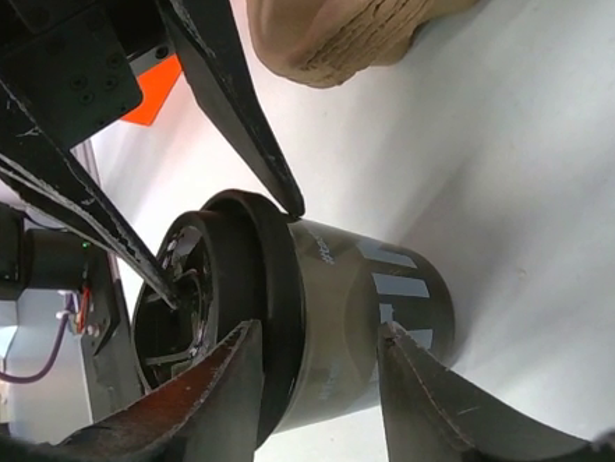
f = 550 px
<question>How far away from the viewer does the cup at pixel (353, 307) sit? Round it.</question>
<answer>17 cm</answer>
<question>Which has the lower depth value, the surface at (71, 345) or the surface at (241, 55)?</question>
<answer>the surface at (241, 55)</answer>
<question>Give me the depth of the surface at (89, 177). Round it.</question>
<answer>16 cm</answer>
